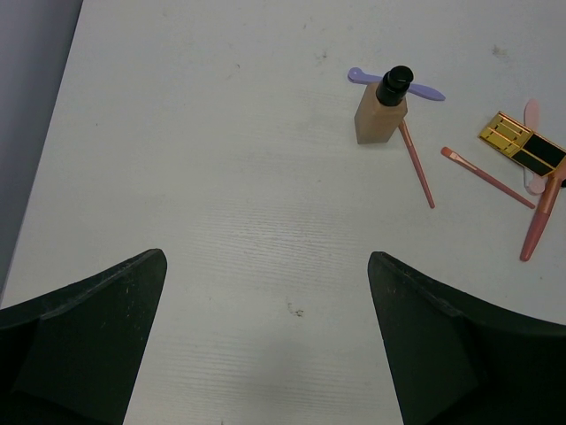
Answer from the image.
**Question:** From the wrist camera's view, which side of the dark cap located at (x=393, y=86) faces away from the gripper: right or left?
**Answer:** right

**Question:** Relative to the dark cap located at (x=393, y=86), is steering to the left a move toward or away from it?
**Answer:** away from

